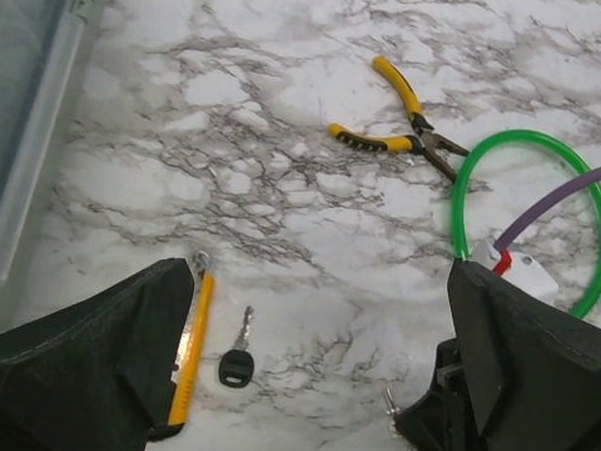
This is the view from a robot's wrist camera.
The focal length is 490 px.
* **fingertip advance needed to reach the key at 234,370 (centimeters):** 6.7
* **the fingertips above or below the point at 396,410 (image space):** above
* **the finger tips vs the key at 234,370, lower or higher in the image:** higher
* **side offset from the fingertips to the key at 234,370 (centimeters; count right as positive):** -7.5
